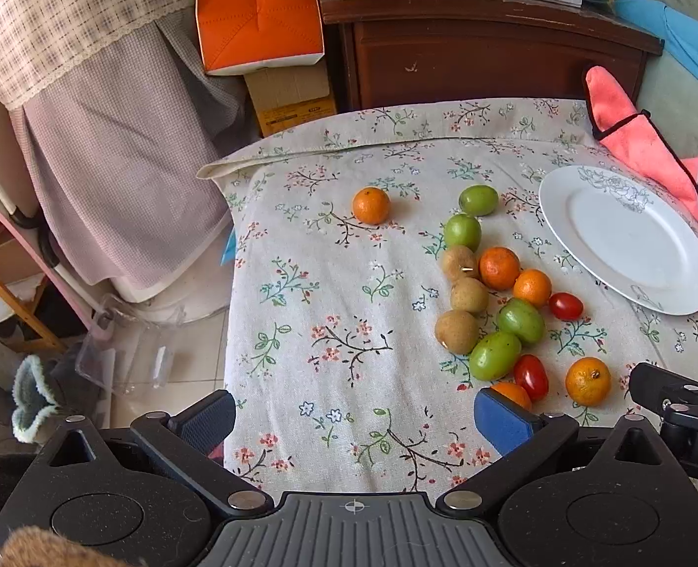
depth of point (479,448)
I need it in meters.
0.197

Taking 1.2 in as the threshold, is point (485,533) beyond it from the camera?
yes

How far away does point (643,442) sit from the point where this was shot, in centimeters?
6.5

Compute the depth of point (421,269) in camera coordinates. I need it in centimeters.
29.0

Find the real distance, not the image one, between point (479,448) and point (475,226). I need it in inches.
6.6

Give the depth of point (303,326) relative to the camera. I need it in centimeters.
26.7

